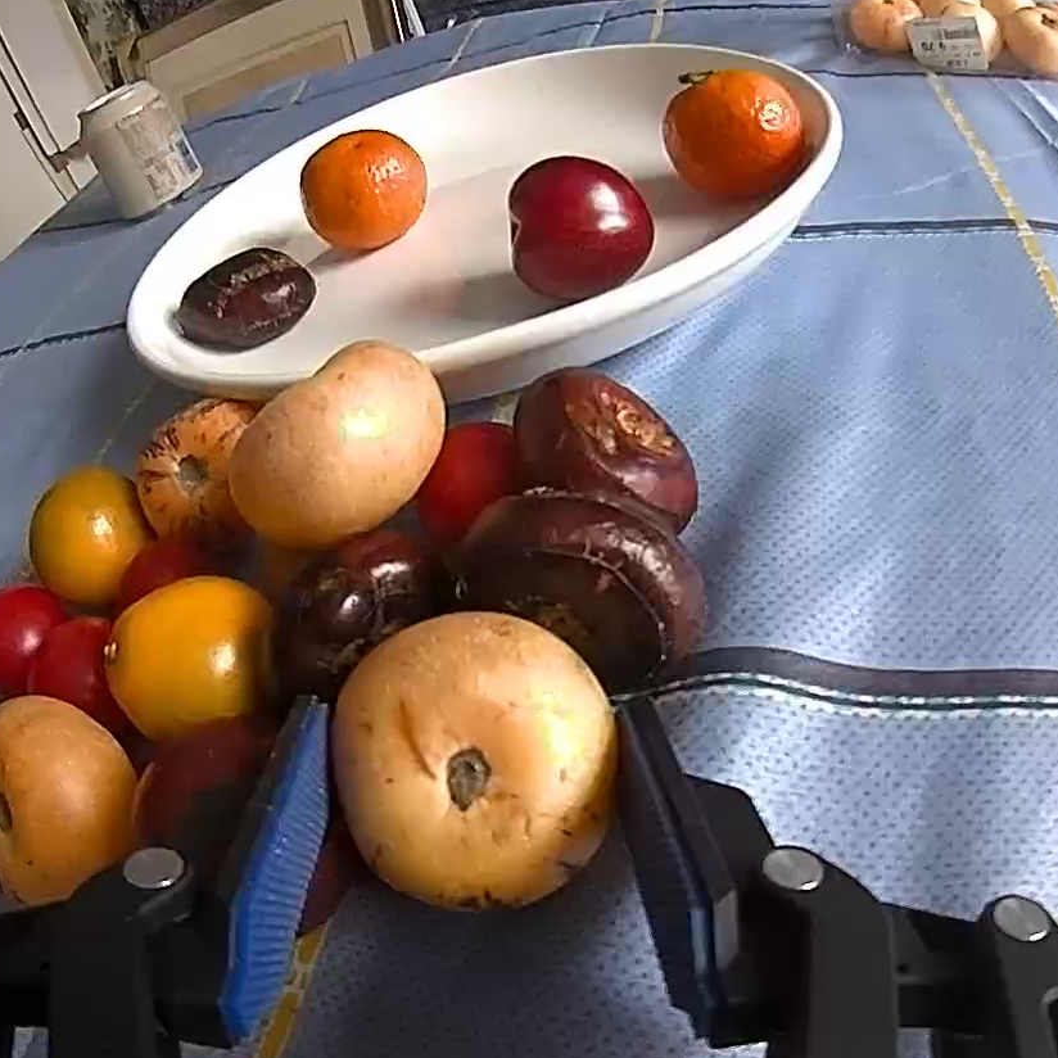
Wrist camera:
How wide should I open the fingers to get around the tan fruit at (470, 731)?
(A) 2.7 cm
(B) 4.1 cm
(B) 4.1 cm
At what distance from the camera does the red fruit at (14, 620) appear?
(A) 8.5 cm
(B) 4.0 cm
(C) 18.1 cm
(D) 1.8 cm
(C) 18.1 cm
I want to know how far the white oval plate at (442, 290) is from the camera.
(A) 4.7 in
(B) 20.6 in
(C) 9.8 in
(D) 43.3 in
(C) 9.8 in
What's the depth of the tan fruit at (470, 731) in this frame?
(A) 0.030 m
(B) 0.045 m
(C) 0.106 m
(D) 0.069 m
(C) 0.106 m
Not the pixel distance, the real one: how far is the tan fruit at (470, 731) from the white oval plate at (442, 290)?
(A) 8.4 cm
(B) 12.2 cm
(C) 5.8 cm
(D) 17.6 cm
(D) 17.6 cm
